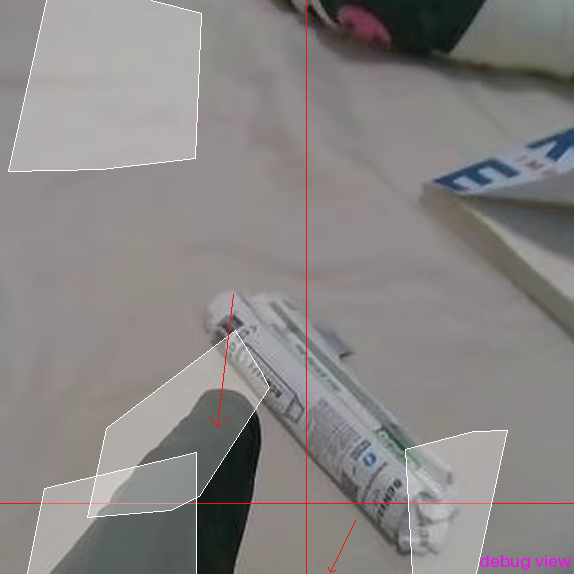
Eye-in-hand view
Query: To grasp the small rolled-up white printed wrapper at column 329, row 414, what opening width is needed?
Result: 1.3 inches.
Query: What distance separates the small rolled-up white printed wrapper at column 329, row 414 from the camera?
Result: 10.8 inches.
